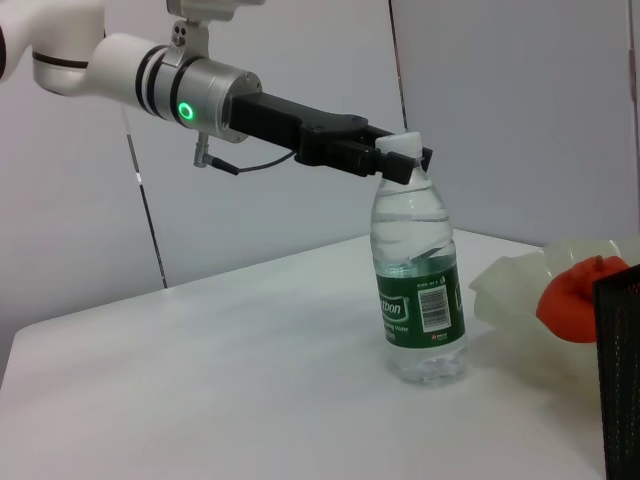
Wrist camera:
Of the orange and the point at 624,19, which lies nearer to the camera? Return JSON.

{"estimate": "orange"}

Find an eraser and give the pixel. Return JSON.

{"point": null}

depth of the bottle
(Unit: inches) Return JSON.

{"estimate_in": 16.5}

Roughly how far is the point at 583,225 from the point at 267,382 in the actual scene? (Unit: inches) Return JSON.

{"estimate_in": 15.5}

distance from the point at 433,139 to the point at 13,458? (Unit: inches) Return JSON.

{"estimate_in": 25.9}

